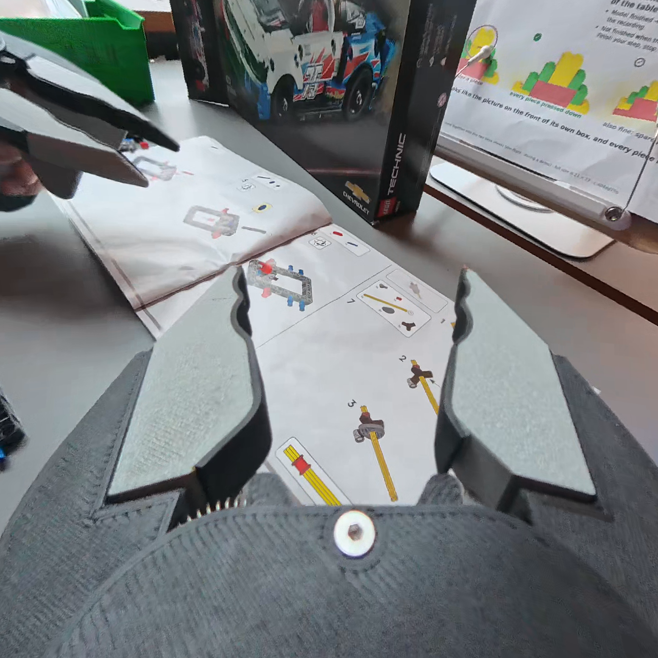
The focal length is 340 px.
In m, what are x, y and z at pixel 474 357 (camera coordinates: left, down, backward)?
(-0.038, 0.007, -0.086)

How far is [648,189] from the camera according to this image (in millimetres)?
246

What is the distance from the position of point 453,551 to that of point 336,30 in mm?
377

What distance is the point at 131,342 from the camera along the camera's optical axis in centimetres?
24.3

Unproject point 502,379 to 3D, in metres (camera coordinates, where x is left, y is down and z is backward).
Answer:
(-0.041, 0.012, -0.079)

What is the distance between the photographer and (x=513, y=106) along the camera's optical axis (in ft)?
0.961

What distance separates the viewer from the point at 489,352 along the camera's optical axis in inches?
3.43

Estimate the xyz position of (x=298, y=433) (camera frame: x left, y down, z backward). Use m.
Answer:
(0.016, 0.058, -0.204)

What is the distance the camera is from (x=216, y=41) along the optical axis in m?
0.472

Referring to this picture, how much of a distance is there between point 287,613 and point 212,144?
19.96 inches

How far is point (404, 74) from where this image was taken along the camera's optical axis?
24.3 cm

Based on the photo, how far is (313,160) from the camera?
394 mm

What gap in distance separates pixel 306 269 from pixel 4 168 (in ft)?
0.763

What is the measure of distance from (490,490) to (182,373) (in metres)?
0.071

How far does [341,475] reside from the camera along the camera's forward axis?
0.623 feet

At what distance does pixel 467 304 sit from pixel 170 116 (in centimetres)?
56.5

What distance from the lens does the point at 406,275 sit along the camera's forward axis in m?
0.296

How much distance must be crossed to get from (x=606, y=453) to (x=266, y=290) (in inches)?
9.39
